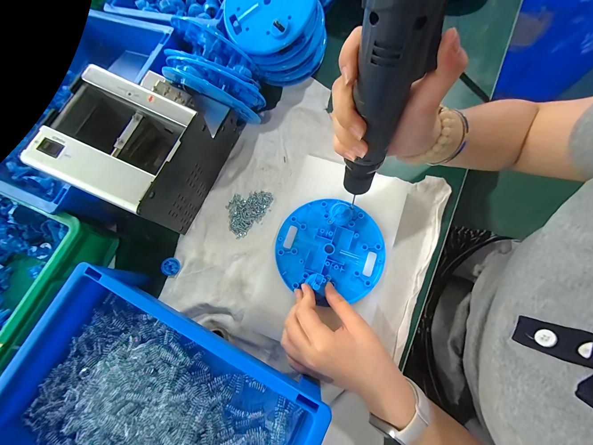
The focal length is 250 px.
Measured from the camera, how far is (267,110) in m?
0.426

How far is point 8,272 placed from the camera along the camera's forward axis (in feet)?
1.243

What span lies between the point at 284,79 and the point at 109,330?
1.429ft

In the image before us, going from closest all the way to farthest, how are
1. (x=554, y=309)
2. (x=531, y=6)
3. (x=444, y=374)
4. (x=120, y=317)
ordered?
(x=554, y=309) → (x=120, y=317) → (x=444, y=374) → (x=531, y=6)

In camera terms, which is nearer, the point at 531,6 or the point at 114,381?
the point at 114,381

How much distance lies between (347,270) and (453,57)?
0.230 metres

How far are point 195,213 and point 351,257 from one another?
23.2 cm

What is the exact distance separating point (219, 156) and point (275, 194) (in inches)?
4.30

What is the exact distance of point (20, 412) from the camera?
278mm

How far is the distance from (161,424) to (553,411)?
330 mm

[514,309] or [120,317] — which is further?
[120,317]

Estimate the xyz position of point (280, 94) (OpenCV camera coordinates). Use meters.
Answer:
(-0.028, -0.221, 0.434)

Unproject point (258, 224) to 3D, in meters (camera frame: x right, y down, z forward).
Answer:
(-0.056, 0.002, 0.373)

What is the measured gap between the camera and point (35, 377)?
28.8 centimetres

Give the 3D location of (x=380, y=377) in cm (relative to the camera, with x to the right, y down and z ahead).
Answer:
(8.2, 15.1, 24.6)

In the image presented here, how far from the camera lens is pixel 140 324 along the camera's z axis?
0.997ft

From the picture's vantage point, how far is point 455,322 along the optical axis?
1.118ft

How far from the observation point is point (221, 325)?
333 mm

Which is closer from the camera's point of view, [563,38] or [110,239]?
[110,239]

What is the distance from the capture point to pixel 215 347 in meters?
0.249

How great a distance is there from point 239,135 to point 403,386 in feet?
1.321

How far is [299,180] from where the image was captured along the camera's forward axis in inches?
14.85

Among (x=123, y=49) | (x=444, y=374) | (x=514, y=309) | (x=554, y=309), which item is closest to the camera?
(x=554, y=309)
